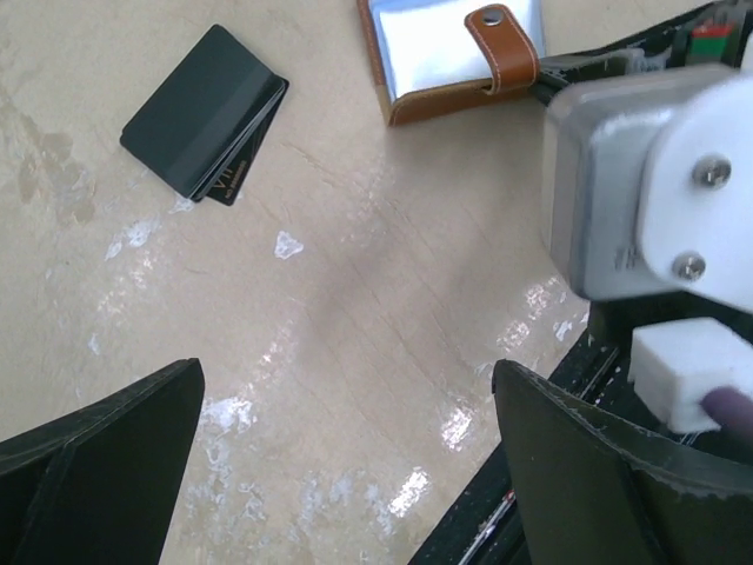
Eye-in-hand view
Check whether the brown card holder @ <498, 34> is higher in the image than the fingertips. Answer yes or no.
yes

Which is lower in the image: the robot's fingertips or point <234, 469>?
point <234, 469>

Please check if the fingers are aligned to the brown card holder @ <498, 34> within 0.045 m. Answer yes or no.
no

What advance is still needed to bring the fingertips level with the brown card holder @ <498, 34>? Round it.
15 cm

